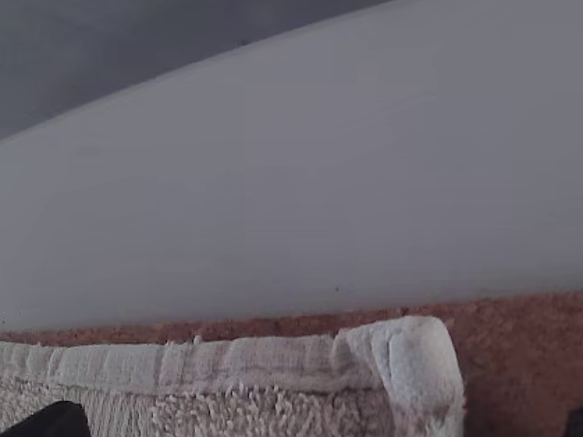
> Estimate the distance that separates the spot at pixel (187, 387) and the spot at pixel (386, 120). Answer in mm. Answer in JSON.
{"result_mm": 69}
> What is the direct line distance between the spot at pixel (490, 224) and the spot at pixel (500, 252) (mm)? Answer in JSON.
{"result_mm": 6}
> i need the depth for the spot at pixel (490, 224)
Answer in mm. Answer in JSON.
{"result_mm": 142}
> Measured from the camera, is the spot at pixel (349, 43) farther than the spot at pixel (75, 64)? Answer in JSON.
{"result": false}
> Tell me if the spot at pixel (500, 252) is nearer to the camera than 200 millimeters. Answer in JSON.
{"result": true}
> Is the spot at pixel (191, 131) at a shallower depth than the spot at pixel (386, 120)? Answer in JSON.
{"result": false}
> Please tell me the depth of the spot at pixel (187, 387) as seen from the camera. Answer in mm. Answer in JSON.
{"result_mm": 148}
